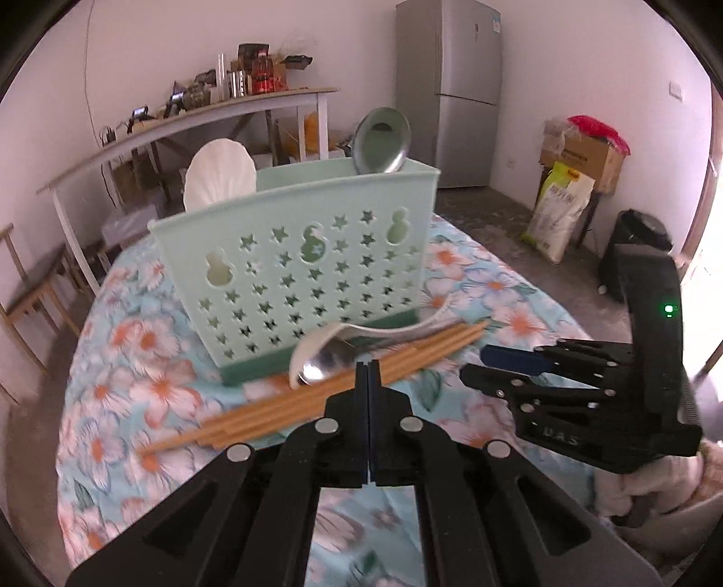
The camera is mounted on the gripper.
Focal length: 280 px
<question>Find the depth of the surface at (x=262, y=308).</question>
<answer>173 mm</answer>
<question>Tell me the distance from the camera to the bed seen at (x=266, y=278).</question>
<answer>I don't see any bed in this image.</answer>
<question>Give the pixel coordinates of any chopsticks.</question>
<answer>(x=316, y=398)</answer>
